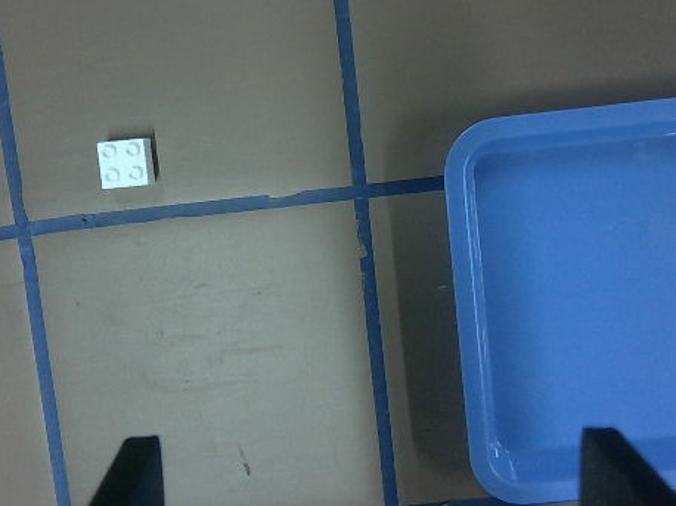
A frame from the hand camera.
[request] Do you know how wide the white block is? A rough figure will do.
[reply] Roughly 4 centimeters
